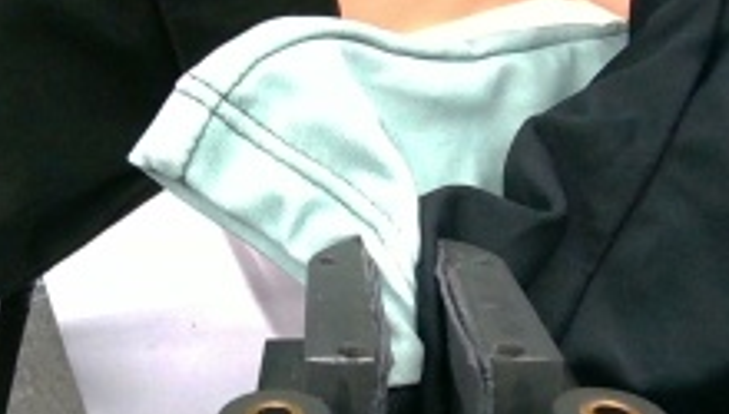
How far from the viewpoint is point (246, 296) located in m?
0.29

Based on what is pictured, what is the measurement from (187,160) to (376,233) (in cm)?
3.0

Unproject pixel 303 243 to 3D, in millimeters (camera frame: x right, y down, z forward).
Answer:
(-9, 6, 109)

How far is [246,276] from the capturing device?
0.30m

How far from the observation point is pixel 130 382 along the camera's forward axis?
262 millimetres

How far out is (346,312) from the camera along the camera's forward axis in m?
0.08

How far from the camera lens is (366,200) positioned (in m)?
0.11

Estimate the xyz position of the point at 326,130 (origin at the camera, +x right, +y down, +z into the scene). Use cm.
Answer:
(-0.6, -1.1, 11.1)

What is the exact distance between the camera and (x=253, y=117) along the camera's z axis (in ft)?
0.35

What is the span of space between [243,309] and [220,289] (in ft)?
0.05

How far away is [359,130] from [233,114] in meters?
0.02

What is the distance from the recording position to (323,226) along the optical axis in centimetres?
10.8

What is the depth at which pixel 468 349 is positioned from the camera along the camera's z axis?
0.08 m

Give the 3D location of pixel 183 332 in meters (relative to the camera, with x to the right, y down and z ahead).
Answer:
(-0.071, 0.050, 0.279)

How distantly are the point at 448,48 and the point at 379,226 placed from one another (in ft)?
0.16

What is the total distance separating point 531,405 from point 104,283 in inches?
10.36

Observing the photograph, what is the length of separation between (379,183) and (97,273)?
0.760ft

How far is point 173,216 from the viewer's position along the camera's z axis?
335mm
